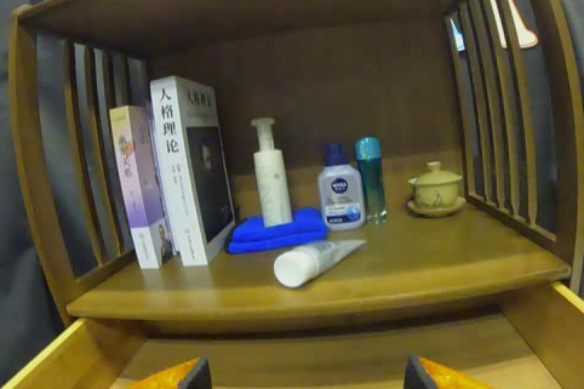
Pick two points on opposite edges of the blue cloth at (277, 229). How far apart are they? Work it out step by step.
Real size ≈ 12.8 cm
Edge pixels: (230, 238), (323, 222)
Apparent size = √((323 - 230)² + (238 - 222)²) = 94 px
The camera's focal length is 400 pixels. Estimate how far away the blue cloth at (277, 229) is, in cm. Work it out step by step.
Depth = focal length × real size / apparent size = 400 × 12.8 / 94 = 54.5 cm
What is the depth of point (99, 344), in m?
0.38
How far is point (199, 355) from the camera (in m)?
0.46
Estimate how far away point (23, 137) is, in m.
0.33
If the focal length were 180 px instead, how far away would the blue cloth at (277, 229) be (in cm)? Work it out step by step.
Depth = focal length × real size / apparent size = 180 × 12.8 / 94 = 24.5 cm
